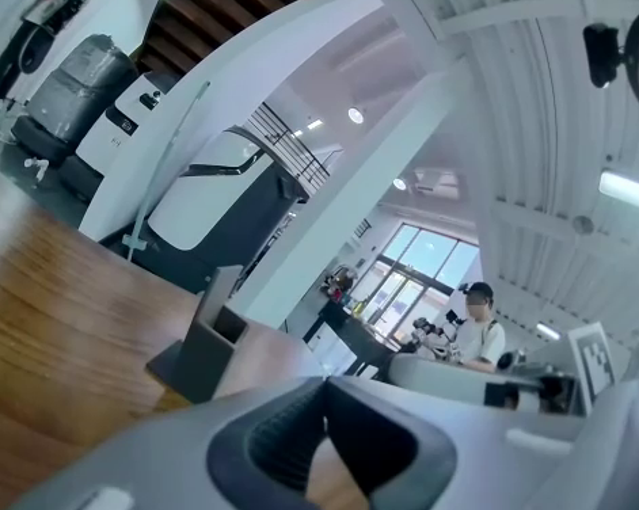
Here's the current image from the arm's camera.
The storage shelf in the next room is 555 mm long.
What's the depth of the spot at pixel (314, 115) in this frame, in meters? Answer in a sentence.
I'd estimate 5.94 m.
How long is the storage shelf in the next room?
The storage shelf in the next room is 555 mm long.
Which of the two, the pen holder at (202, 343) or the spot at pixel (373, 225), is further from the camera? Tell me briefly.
The spot at pixel (373, 225), I'd say.
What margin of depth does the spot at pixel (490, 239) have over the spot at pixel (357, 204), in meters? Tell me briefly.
Just about 1.33 m.
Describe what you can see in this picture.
A tilted wide-angle view shows a dark holder on a brown table in a bright, high-ceilinged room, with a person in a cap and robotic equipment in the background.
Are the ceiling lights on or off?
Switched on
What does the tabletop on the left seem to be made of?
It seems to be made of brown wood.
